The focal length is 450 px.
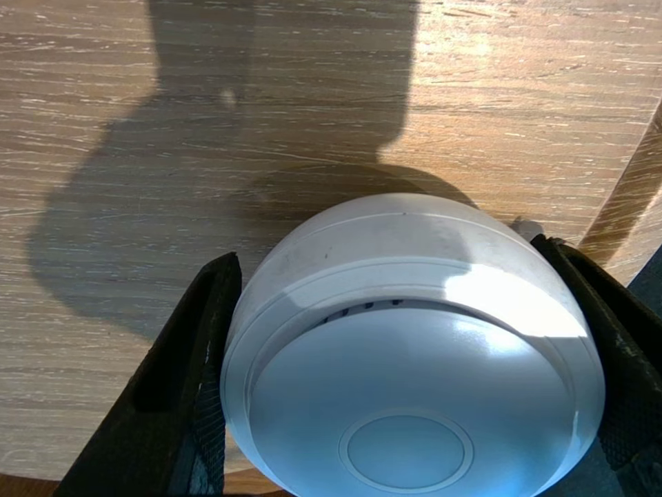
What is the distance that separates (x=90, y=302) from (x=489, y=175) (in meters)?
0.128

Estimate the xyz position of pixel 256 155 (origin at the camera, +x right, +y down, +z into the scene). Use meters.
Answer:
(-0.019, -0.024, 0.116)

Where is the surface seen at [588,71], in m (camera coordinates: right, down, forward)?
(0.060, -0.041, 0.104)

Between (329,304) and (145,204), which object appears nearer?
(329,304)

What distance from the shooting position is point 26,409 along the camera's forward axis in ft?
0.551

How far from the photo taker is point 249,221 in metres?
0.125

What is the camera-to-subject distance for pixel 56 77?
0.355ft

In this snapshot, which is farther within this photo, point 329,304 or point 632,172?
point 632,172

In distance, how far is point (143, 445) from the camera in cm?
5.9

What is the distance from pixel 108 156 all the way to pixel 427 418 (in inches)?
4.01

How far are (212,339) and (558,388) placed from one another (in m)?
0.059

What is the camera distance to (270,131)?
0.369ft

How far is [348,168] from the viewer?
0.117 m

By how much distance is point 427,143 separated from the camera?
4.44 inches

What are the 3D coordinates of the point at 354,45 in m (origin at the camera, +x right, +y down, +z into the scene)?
(0.005, -0.047, 0.102)

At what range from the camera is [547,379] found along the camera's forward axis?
7.2 centimetres

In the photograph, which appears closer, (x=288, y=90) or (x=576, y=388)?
(x=576, y=388)

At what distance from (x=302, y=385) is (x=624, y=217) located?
0.101 meters

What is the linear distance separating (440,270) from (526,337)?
18 mm

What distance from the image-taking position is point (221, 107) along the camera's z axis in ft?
0.359

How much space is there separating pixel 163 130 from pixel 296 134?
0.112 feet
